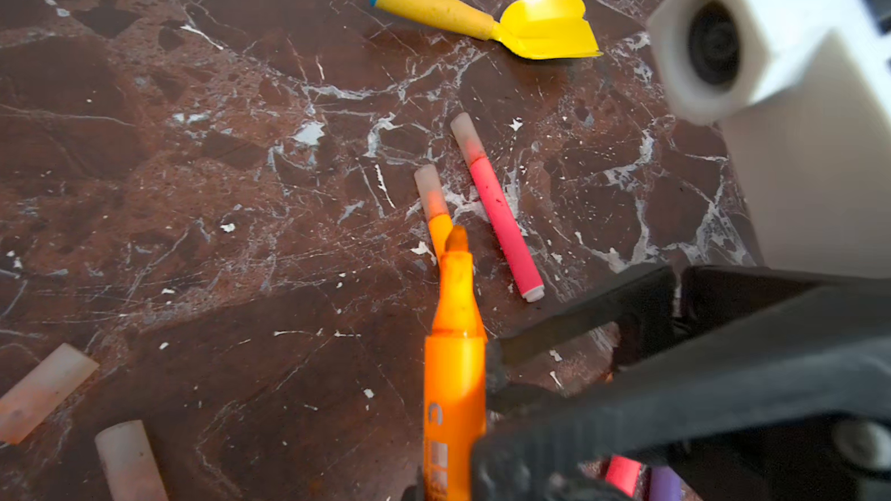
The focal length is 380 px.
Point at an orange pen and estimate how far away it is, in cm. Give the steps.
Position in the image: (454, 412)
Endpoints: (424, 411), (485, 412)
Size in the image = √((485 − 424)² + (412 − 411)²) = 61 px
True size ≈ 1.4 cm
Distance = focal length × true size / size in the image = 380 × 1.4 / 61 = 8.7 cm
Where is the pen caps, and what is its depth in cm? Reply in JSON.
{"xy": [37, 393], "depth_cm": 15.2}
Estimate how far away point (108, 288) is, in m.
0.182
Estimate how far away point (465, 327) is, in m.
0.091
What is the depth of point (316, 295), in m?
0.212
